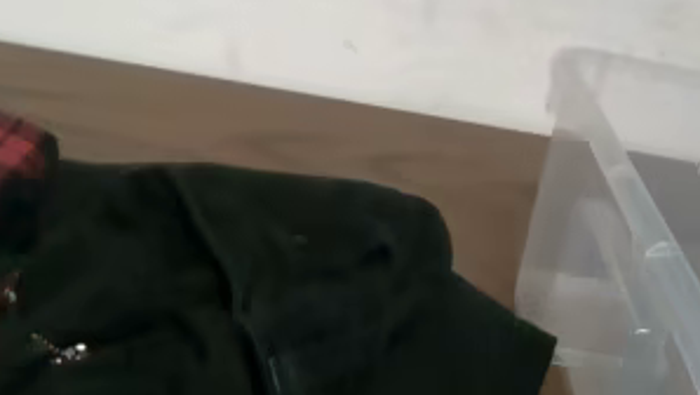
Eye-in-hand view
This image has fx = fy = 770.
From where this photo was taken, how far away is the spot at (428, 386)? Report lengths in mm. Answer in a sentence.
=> Its depth is about 296 millimeters.
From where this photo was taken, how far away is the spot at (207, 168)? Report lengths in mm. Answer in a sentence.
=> Its depth is about 339 millimeters.
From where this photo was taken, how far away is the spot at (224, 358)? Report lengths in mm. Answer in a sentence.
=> Its depth is about 246 millimeters.
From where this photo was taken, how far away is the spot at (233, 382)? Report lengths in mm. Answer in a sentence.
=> Its depth is about 242 millimeters.
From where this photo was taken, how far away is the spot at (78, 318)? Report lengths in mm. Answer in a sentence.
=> Its depth is about 263 millimeters.
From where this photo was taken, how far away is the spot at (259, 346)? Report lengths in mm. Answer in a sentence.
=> Its depth is about 247 millimeters.
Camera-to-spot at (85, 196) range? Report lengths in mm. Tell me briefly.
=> About 323 millimeters.
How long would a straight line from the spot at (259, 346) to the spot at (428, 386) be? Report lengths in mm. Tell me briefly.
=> approx 82 millimeters
